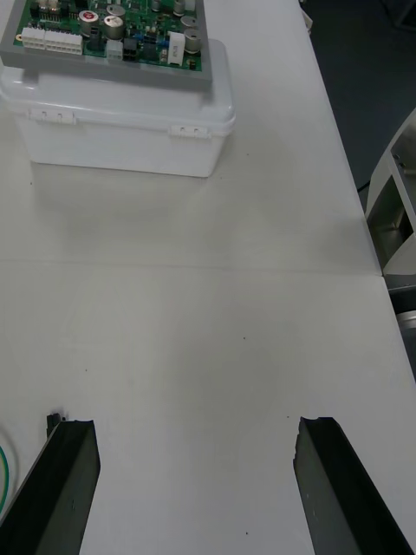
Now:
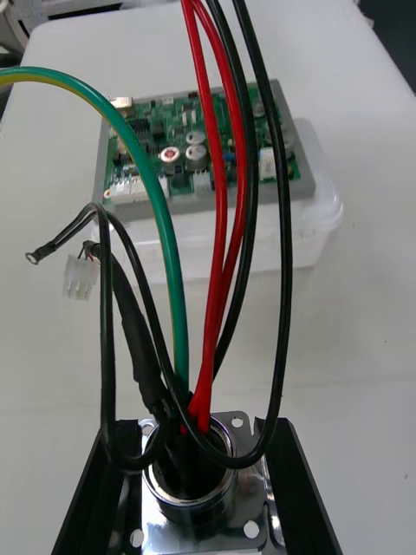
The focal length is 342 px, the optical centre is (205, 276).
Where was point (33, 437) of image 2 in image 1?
out of view
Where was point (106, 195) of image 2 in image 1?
[18, 38]
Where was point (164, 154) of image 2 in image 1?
[83, 15]
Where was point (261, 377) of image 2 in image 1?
[144, 255]
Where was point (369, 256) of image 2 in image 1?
[255, 180]
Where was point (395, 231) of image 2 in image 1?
[279, 166]
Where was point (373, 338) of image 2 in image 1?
[243, 240]
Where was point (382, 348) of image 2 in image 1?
[249, 248]
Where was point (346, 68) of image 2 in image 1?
[272, 30]
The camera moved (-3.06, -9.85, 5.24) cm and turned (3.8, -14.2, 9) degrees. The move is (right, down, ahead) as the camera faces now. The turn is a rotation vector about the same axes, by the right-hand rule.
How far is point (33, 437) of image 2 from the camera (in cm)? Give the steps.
In image 1: out of view, so can't triangulate
Depth by eye ≈ 33.9 cm
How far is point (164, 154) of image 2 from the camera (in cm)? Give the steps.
In image 1: (83, 15)
Lens distortion: too large to triangulate
Depth by eye ≈ 29.6 cm
